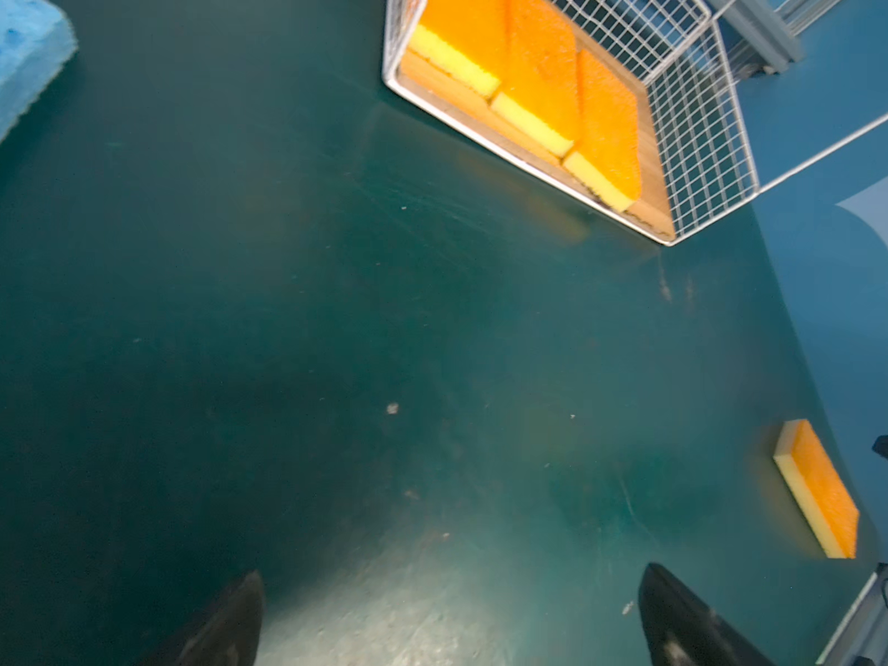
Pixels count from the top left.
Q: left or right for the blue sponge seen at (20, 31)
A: Left.
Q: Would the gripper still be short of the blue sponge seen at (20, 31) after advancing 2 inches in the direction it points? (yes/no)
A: Yes.
